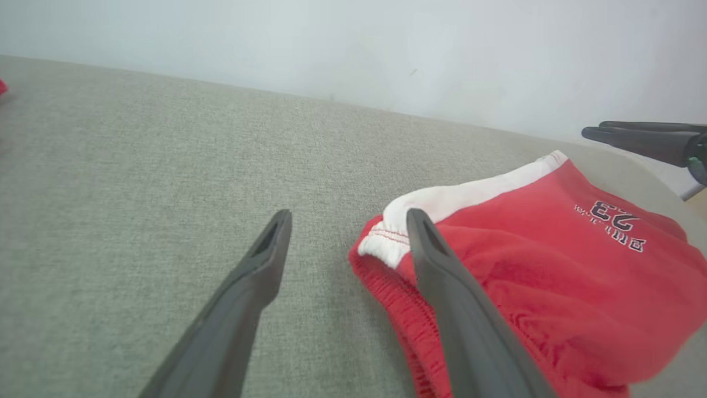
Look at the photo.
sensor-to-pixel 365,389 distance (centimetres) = 11.9
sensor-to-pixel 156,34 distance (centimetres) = 35.2
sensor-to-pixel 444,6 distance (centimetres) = 40.5
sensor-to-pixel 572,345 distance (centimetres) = 12.8
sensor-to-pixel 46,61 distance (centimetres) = 22.5
